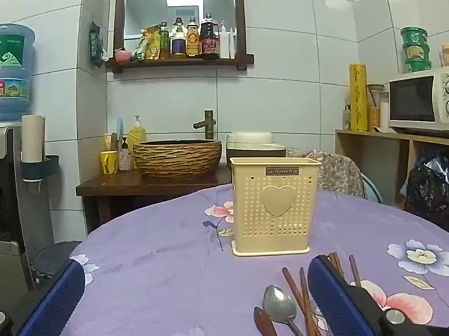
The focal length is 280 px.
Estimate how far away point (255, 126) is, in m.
1.442
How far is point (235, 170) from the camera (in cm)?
41.2
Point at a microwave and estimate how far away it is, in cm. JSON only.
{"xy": [423, 99], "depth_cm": 80.2}
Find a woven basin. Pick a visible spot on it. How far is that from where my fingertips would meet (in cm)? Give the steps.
Where the fingertips would meet: pixel (196, 252), depth ≈ 13.1 cm
Woven basin: pixel (189, 156), depth ≈ 104.2 cm
Forward = object depth − fingertip depth = 104.2 − 13.1 = 91.1 cm
Right of the fingertips ≈ -2.7 cm
Down from the fingertips ≈ -12.2 cm
Straight-line distance = √(forward² + right² + down²) = √(91.1² + (-2.7)² + (-12.2)²) = 92.0 cm
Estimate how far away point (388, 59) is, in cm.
108.5
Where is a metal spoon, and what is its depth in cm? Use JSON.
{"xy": [277, 303], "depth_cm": 28.4}
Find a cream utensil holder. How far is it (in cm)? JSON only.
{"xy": [275, 191], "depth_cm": 41.3}
